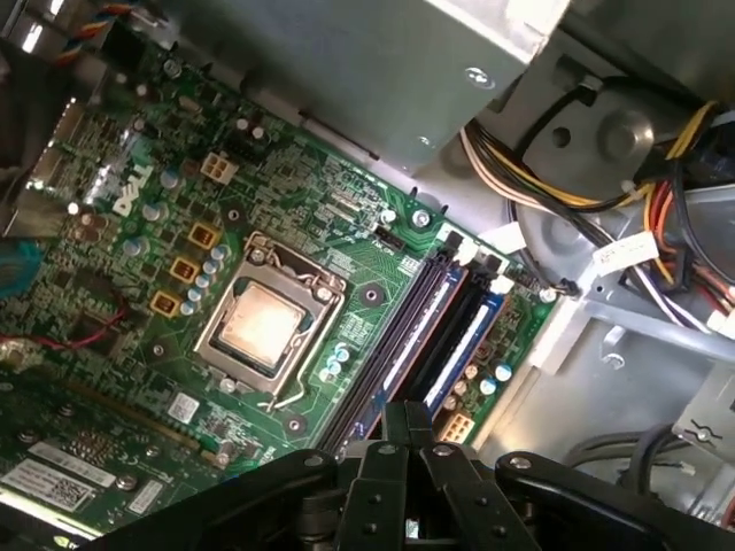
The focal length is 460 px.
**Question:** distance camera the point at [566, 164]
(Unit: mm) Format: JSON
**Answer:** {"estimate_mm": 225}

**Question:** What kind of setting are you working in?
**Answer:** Inside an open computer case

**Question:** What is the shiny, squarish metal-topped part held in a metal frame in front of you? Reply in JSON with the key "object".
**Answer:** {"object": "CPU"}

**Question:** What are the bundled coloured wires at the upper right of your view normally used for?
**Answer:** Carrying electrical power to components

